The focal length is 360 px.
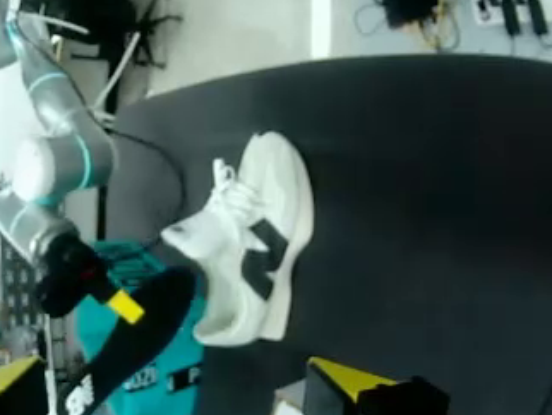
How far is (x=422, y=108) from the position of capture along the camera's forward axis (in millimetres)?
355

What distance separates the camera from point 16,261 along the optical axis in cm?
235.7

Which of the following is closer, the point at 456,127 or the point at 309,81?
the point at 456,127

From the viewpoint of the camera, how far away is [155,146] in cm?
81.5

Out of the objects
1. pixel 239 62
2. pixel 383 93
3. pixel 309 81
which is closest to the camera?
pixel 383 93

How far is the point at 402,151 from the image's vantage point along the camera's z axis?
0.376 metres

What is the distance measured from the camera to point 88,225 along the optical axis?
311.1 centimetres

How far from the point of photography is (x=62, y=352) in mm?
3098

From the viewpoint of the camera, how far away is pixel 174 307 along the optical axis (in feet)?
1.401

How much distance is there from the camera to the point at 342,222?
0.434m

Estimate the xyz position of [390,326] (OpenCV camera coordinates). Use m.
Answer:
(0.133, 0.128, 0.378)

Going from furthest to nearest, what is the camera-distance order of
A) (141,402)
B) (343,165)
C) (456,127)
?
(141,402)
(343,165)
(456,127)

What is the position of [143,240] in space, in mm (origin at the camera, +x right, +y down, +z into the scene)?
(-330, 84, 859)

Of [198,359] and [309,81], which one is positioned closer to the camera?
[309,81]

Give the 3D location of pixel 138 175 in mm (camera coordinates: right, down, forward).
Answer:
(-355, -86, 891)

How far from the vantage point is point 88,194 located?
3056 millimetres

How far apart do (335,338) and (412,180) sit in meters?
0.211

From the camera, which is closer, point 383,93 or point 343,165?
point 383,93

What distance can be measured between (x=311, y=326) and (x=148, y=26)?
2621 mm

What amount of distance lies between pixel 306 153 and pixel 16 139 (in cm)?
304.3

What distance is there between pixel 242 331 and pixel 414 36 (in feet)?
3.335

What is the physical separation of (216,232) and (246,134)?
0.679 ft

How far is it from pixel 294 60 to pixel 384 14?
518 millimetres
